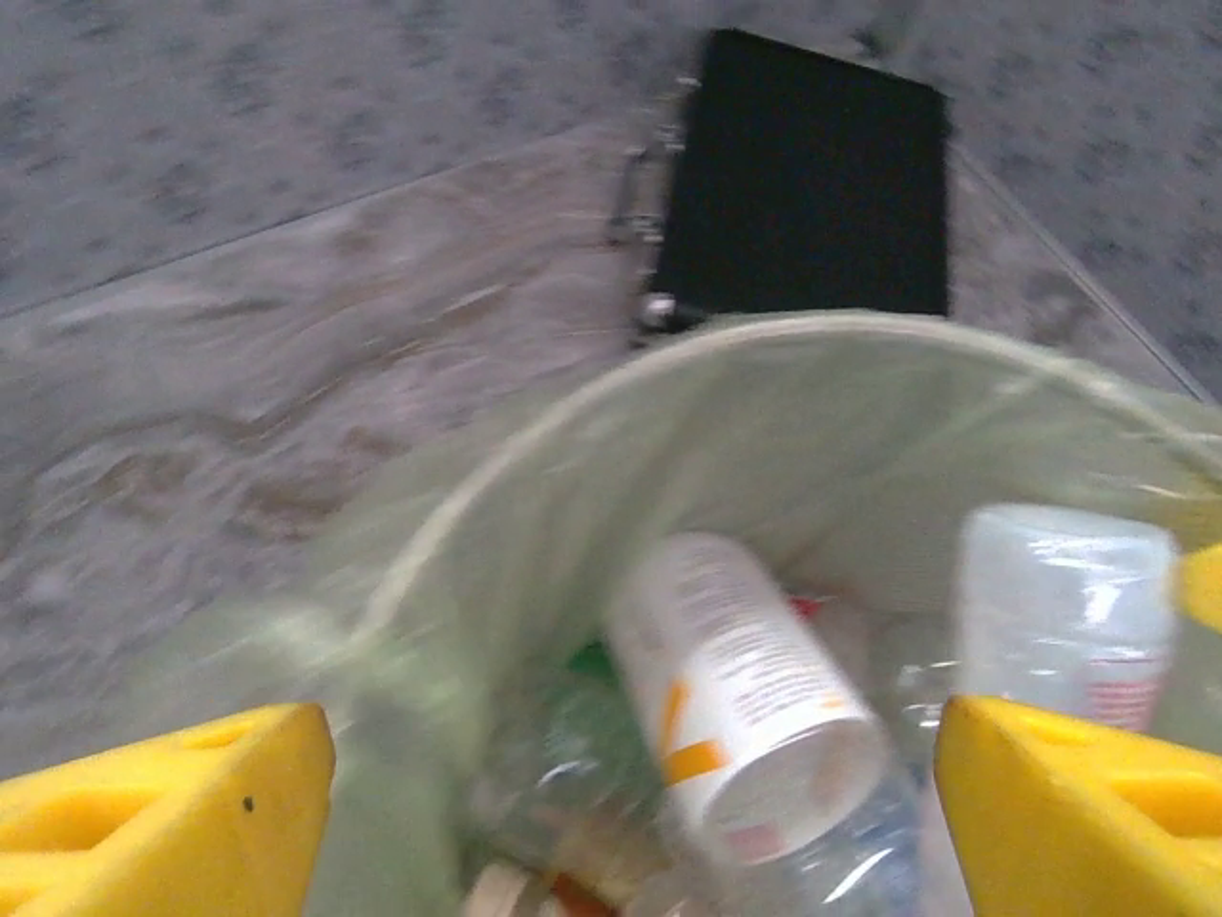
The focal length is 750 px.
The frosted cream-labelled bottle at (x=766, y=744) is approximately 6 centimeters in width.
Straight-line distance, the white bottle at (x=1062, y=602) to the frosted cream-labelled bottle at (x=766, y=744): 9 centimeters.
A ruler laid along the frosted cream-labelled bottle at (x=766, y=744) would read about 10 centimeters.
